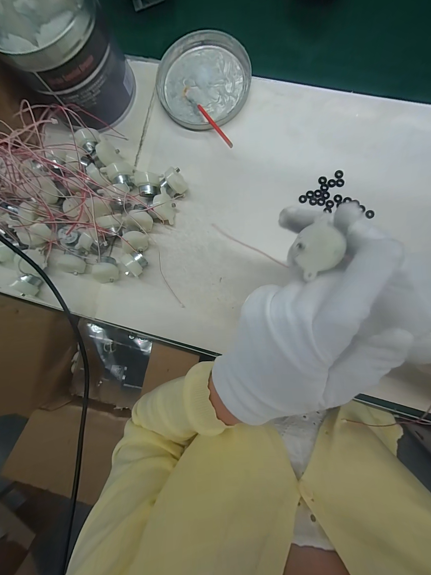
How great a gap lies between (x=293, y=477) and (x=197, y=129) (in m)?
0.428

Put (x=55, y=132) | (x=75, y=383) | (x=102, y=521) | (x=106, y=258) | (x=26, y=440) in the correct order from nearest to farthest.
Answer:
(x=102, y=521) < (x=106, y=258) < (x=55, y=132) < (x=26, y=440) < (x=75, y=383)

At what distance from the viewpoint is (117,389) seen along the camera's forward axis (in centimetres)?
63.0

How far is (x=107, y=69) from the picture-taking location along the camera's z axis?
0.888 feet

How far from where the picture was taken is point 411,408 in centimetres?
25.0

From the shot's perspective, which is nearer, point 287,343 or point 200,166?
point 287,343

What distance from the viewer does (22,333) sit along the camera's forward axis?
0.536m

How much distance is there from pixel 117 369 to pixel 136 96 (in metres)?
0.639

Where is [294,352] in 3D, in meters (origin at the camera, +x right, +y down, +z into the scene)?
(0.052, 0.043, 0.136)

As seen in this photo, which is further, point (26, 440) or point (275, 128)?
point (26, 440)

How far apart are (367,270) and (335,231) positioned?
0.036m

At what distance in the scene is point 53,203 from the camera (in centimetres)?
28.7

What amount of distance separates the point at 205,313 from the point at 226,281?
0.169ft

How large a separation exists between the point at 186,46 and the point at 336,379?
459mm

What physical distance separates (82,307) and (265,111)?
37.7cm

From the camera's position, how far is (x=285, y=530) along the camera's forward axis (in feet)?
0.513

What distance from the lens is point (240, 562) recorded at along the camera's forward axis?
0.459ft

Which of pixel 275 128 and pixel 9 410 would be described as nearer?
pixel 275 128

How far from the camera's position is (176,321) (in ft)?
0.953

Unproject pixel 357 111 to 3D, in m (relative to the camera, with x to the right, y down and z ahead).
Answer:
(0.188, -0.231, 0.276)

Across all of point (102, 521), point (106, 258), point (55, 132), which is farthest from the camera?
point (55, 132)

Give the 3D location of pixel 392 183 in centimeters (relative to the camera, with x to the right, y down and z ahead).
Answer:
(22.7, -13.2, 26.5)

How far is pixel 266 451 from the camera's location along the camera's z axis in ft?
0.675
